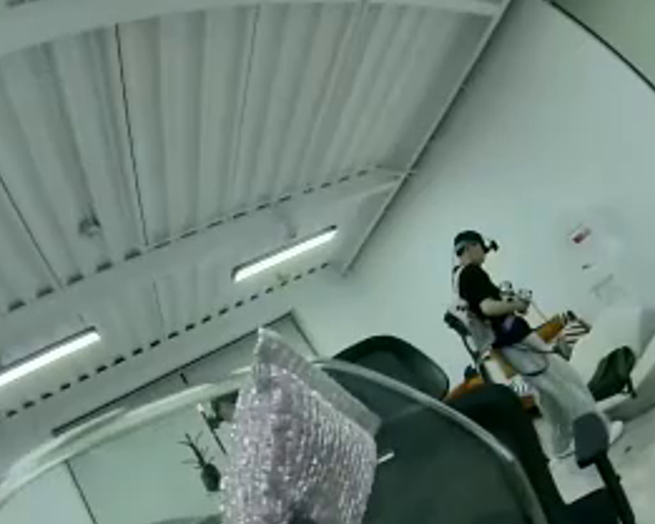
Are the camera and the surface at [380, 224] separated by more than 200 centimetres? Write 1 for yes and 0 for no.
1
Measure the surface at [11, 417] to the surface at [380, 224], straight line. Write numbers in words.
Five hundred seventeen centimetres
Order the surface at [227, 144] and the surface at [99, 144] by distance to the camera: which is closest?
The surface at [99, 144]
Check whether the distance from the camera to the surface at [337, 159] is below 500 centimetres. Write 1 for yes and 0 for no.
1
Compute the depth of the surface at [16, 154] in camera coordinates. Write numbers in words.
One hundred fifty-five centimetres
